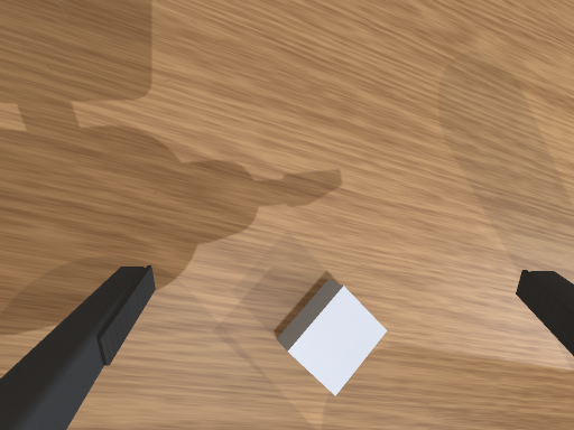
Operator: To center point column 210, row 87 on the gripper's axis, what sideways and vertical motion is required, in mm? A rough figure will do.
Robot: Left 50 millimetres and up 38 millimetres
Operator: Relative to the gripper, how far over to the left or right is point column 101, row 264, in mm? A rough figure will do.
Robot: Left 92 millimetres
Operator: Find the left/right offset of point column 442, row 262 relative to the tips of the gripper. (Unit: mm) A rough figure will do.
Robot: Right 74 millimetres
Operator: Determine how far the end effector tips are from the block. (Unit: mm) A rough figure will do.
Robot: 90 millimetres
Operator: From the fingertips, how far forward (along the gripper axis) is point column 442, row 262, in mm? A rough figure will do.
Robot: 109 millimetres
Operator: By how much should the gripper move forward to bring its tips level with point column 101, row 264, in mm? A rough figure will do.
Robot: 57 millimetres
